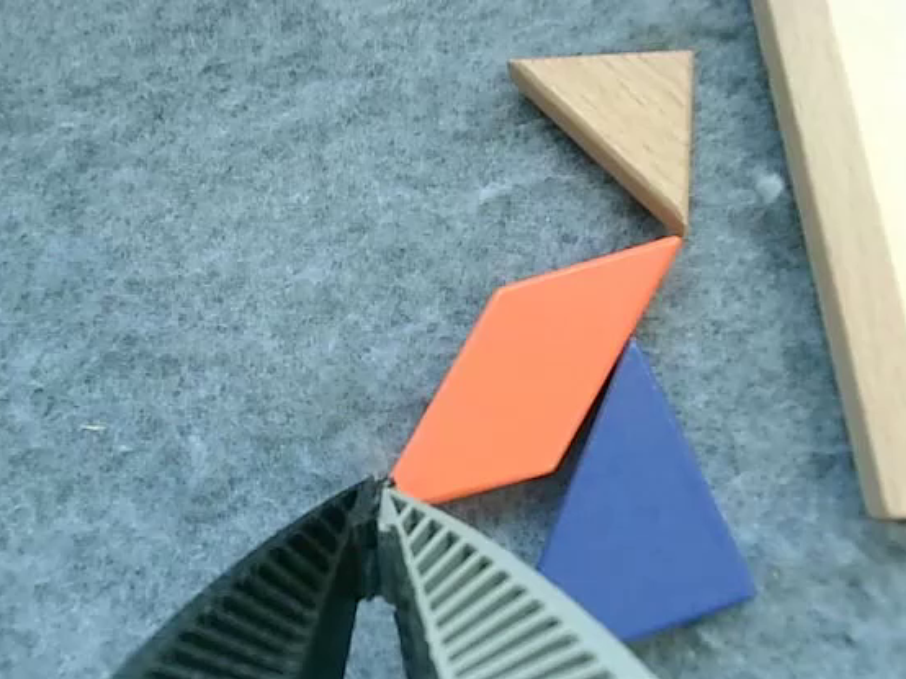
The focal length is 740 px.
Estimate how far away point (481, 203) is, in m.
0.149
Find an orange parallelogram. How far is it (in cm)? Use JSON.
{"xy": [537, 373], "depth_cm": 13.1}
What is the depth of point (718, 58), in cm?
14.4
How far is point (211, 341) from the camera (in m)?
0.156
